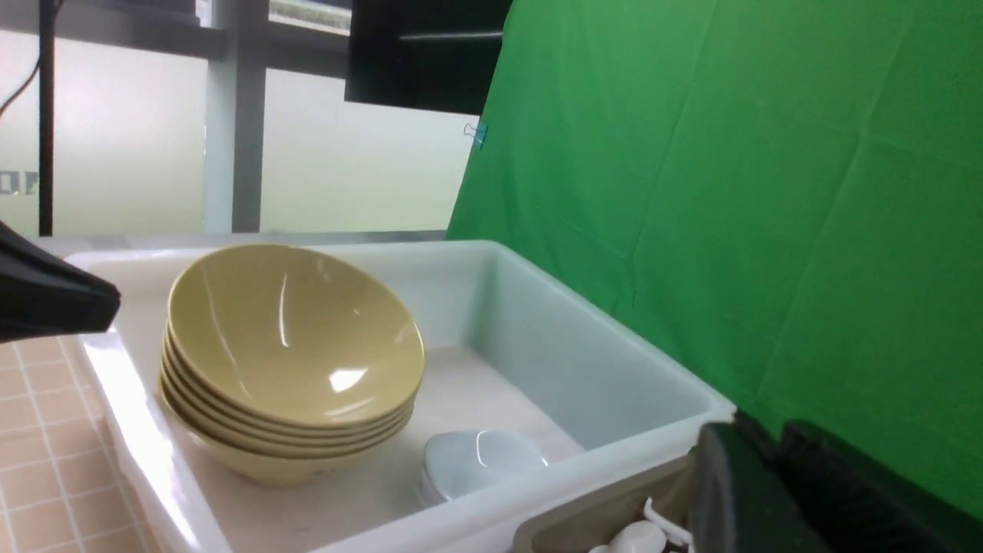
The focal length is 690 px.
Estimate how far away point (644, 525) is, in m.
0.603
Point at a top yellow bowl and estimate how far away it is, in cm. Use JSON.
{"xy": [298, 340], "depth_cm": 66.5}
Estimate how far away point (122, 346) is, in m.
0.521
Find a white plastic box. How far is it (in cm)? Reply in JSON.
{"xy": [541, 371], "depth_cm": 86.1}
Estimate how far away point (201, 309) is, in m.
0.595
